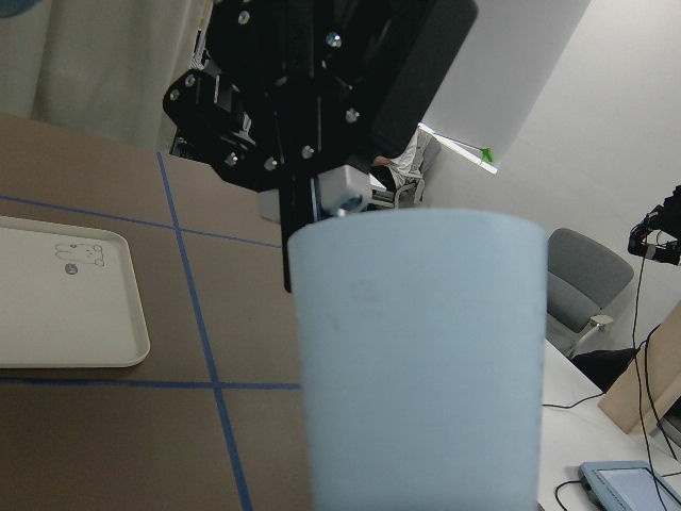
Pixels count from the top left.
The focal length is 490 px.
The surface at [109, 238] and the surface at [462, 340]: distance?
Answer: 76.4 cm
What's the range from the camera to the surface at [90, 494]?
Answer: 42.7 cm
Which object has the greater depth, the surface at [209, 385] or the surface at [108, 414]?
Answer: the surface at [209, 385]
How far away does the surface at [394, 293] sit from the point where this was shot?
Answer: 14.6 cm
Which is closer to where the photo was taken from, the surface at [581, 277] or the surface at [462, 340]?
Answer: the surface at [462, 340]
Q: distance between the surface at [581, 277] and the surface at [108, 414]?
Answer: 247.5 cm
